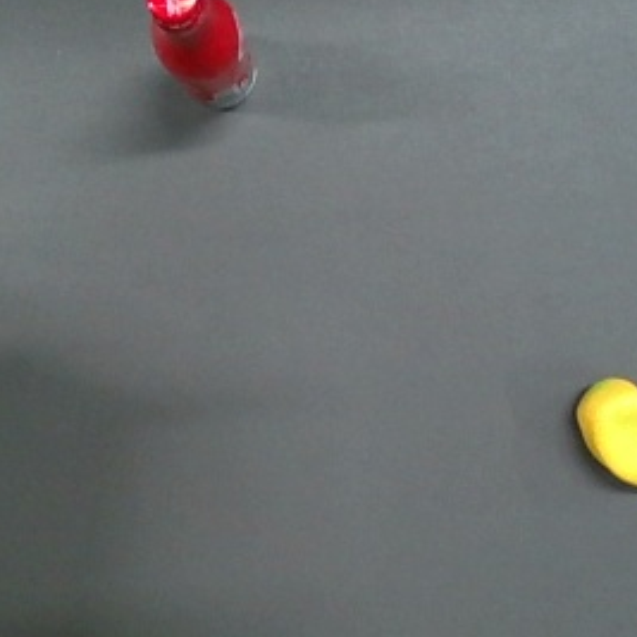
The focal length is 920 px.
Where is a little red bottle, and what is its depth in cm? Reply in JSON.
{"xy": [194, 25], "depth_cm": 47.8}
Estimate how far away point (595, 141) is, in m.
0.651
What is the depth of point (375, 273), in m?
0.665
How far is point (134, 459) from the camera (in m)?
0.684
